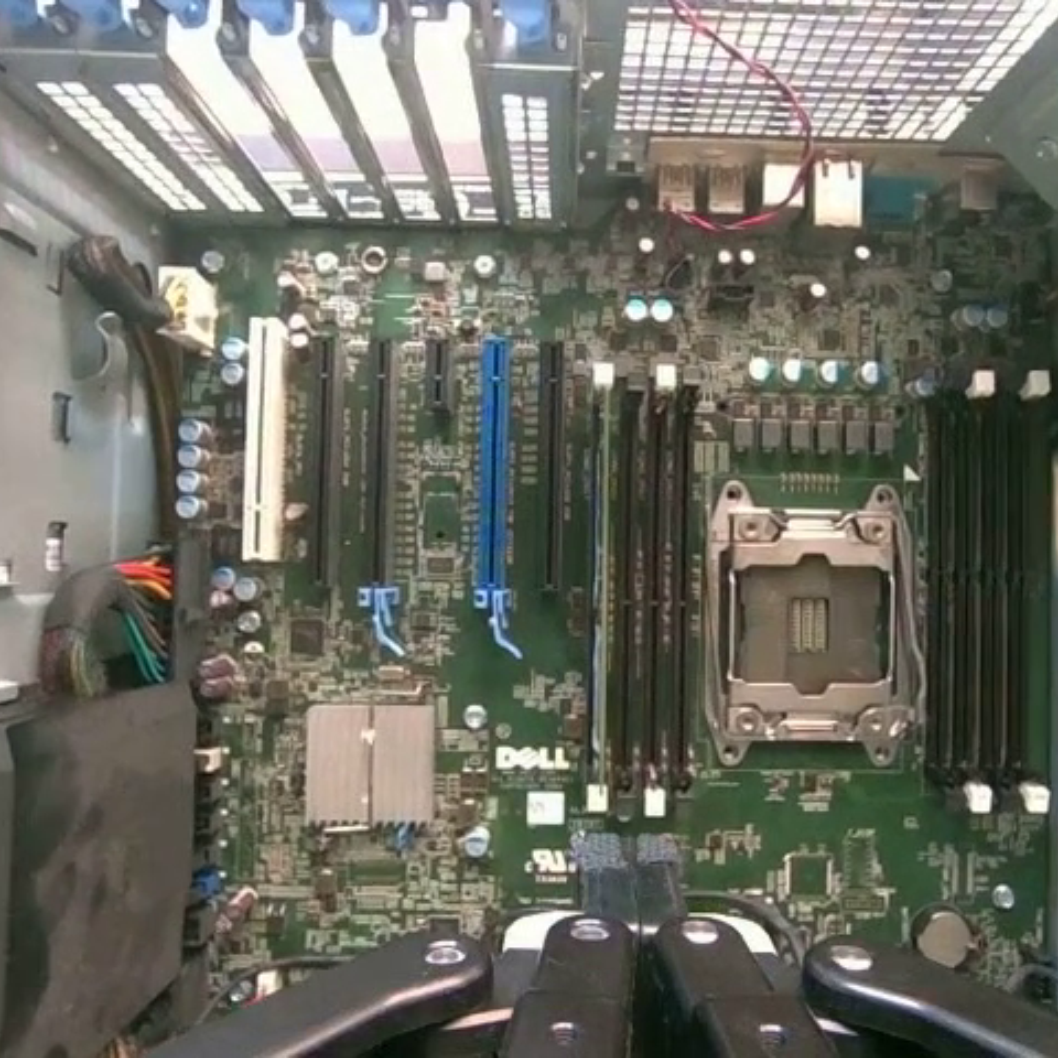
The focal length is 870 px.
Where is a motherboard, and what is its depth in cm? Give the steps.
Pixel: (580, 527)
Edge pixels: (210, 586), (1043, 586)
Span in pixels = 1043 - 210 = 833 px
Actual span ≈ 30.9 cm
Depth = focal length × actual span / span in pixels = 870 × 30.9 / 833 = 32.3 cm
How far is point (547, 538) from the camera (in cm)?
31.9
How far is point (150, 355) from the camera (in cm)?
30.6
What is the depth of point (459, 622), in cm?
32.2
